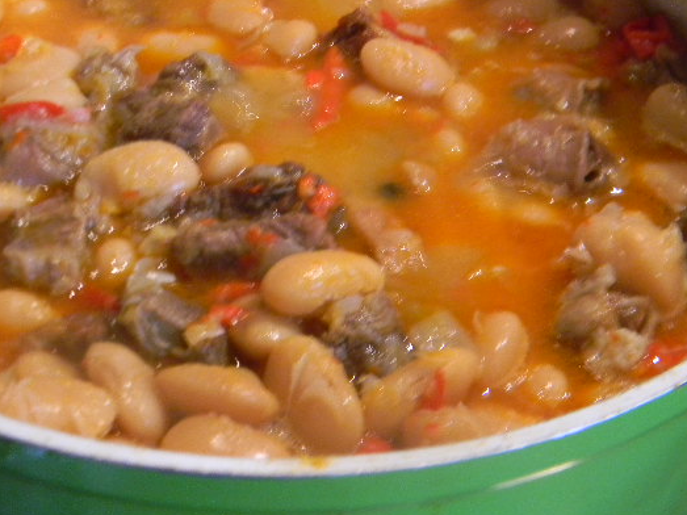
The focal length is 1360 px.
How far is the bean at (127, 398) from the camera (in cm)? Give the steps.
Endpoints: (95, 342), (158, 441)
Real size ≈ 2.2 cm
Size in the image = √((158 - 95)² + (441 - 342)²) = 117 px
Distance from the camera = focal length · real size / size in the image = 1360 · 2.2 / 117 = 25.6 cm
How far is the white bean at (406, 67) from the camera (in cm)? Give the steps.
Endpoints: (359, 54), (453, 82)
Real size ≈ 2.7 cm
Size in the image = √((453 - 359)² + (82 - 54)²) = 98 px
Distance from the camera = focal length · real size / size in the image = 1360 · 2.7 / 98 = 37.5 cm
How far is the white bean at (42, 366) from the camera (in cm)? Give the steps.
Endpoints: (13, 367), (74, 367)
Real size ≈ 1.3 cm
Size in the image = 74 - 13 = 61 px
Distance from the camera = focal length · real size / size in the image = 1360 · 1.3 / 61 = 29.0 cm
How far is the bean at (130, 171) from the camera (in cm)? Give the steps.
Endpoints: (88, 162), (197, 185)
Real size ≈ 2.4 cm
Size in the image = √((197 - 88)² + (185 - 162)²) = 111 px
Distance from the camera = focal length · real size / size in the image = 1360 · 2.4 / 111 = 29.4 cm
